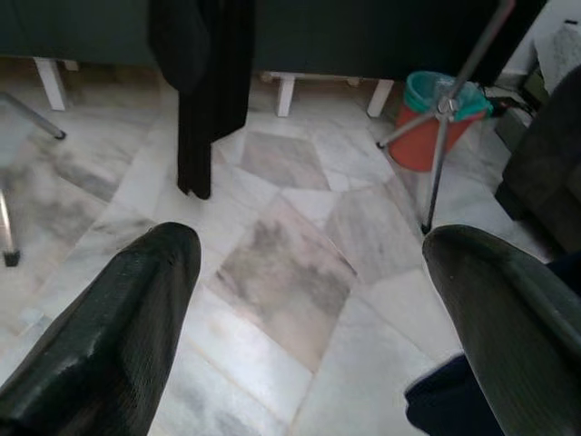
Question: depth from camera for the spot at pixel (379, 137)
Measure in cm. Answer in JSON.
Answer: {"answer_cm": 138.2}

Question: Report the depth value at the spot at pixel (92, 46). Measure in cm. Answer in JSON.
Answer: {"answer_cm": 94.3}

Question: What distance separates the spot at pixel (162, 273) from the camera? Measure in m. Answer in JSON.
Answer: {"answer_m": 0.071}

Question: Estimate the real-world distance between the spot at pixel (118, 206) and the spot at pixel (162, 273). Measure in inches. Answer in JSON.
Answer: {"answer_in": 38.4}

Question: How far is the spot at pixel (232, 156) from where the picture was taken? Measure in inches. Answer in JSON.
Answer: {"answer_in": 45.5}

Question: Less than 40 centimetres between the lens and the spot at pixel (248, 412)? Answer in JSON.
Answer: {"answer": false}

